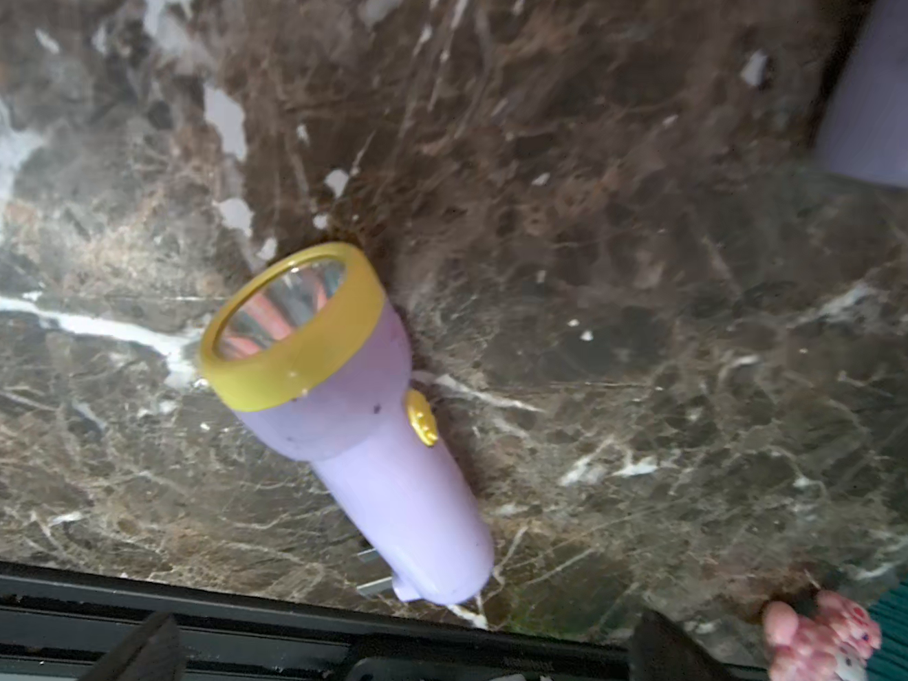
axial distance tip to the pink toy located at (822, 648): 10.2 centimetres
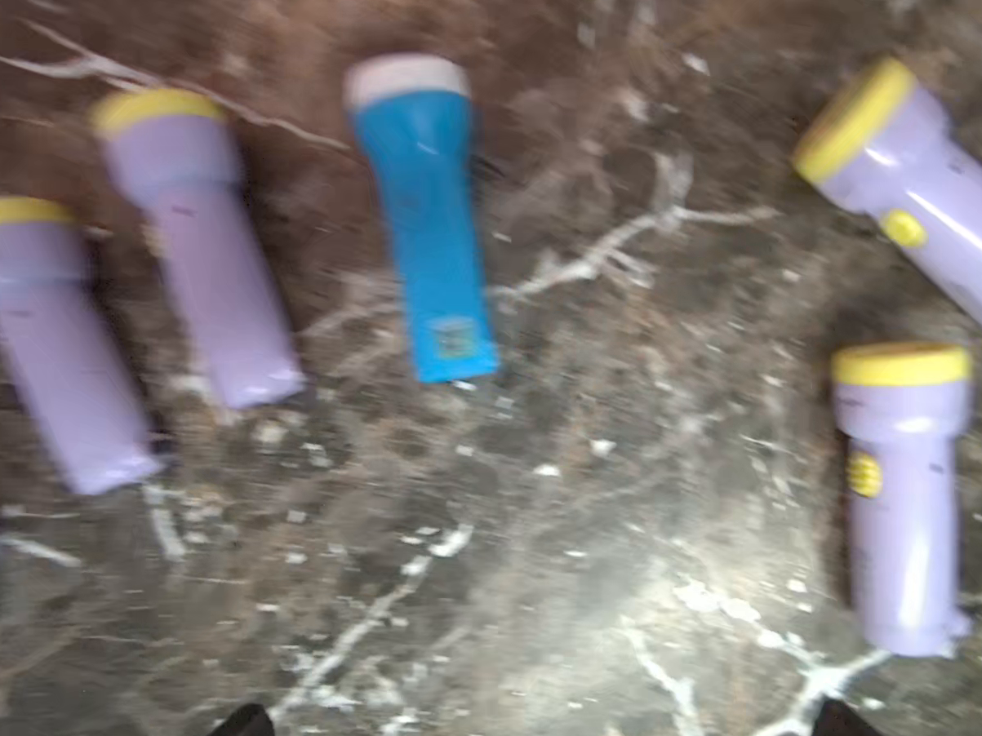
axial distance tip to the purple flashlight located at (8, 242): 17.0 centimetres
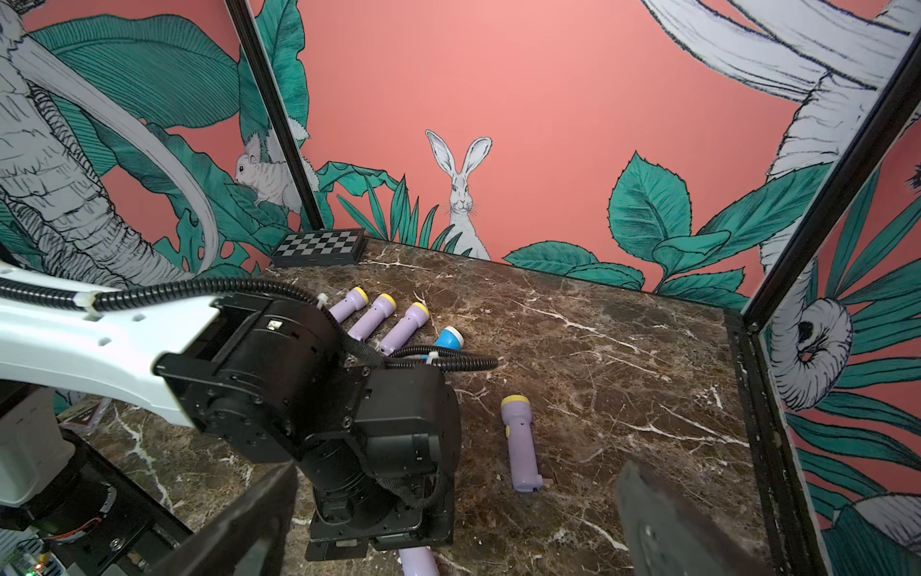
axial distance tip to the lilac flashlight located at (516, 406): 30.8 centimetres
